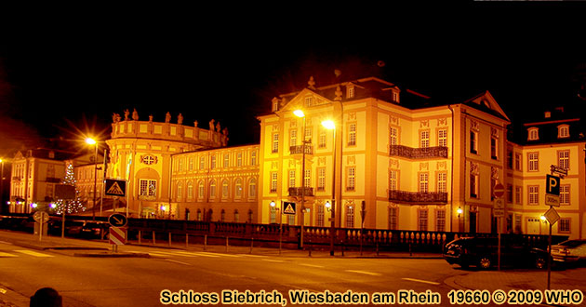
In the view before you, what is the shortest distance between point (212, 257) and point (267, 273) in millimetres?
8383

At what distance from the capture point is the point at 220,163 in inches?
2849

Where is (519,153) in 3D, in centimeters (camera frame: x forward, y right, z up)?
(6269, 2250, -5)

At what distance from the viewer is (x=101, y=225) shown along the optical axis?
4278cm

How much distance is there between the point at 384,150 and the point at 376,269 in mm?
28450

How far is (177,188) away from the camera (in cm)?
7994

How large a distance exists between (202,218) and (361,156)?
29.5m

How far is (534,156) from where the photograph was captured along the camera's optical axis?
62.5 metres

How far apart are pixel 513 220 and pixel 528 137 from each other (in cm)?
902

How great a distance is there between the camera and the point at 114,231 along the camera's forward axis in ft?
75.5

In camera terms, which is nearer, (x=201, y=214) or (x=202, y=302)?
(x=202, y=302)

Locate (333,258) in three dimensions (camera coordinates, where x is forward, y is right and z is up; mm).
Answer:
(30250, 1940, -5016)

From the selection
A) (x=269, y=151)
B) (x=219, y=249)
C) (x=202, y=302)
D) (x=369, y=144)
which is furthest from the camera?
(x=269, y=151)

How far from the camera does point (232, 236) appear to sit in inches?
1647

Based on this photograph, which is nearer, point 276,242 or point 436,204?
point 276,242

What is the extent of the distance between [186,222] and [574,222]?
3548 centimetres

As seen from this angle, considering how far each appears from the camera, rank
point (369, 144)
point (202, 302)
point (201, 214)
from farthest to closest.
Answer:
point (201, 214), point (369, 144), point (202, 302)

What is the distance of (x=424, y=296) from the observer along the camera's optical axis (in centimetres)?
1474

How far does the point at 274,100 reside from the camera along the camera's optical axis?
2339 inches

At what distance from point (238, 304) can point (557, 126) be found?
5643cm

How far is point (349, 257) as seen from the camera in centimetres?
3141

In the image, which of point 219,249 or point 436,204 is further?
point 436,204

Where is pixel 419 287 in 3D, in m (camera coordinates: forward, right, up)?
(16.31, 3.28, -3.47)
